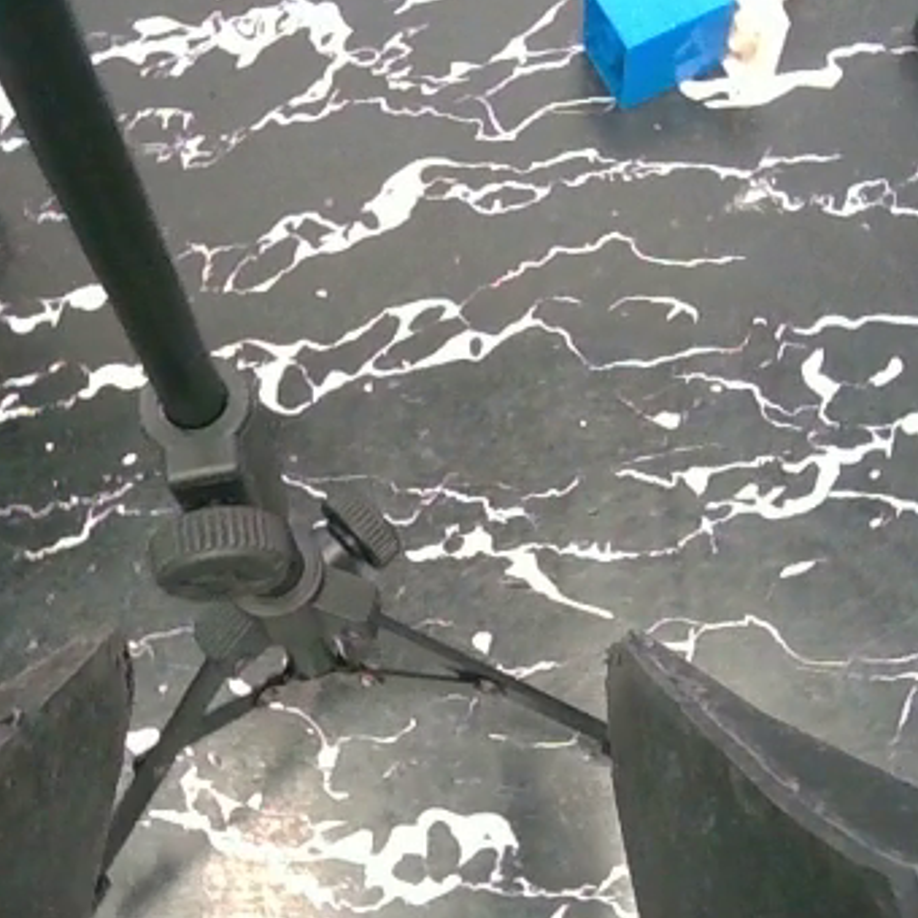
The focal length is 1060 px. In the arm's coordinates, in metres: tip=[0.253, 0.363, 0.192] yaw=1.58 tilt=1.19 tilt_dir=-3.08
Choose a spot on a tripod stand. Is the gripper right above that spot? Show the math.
Tripod stand: pixel (238, 549)
Spot straight below the gripper: (452, 772)
Gap right in the picture: about -0.025 m
Gap up in the picture: about 0.023 m
Picture right, in the arm's axes = (cos(yaw), sin(yaw)) = (cos(1.58), sin(1.58)) = (-0.009, 1.000)
Picture up, in the arm's axes = (-sin(yaw), cos(yaw)) = (-1.000, -0.009)
Move = gap right * picture right + gap up * picture up = -0.025 * (-0.009, 1.000) + 0.023 * (-1.000, -0.009) = (-0.023, -0.025) m
Target = tip + move = (0.253, 0.363) + (-0.023, -0.025) = (0.230, 0.338) m
Length of the move = sqrt((-0.023)^2 + (-0.025)^2) = 0.034 m
Lined up (within 0.02 m)? 0.034 >= 0.02, so no
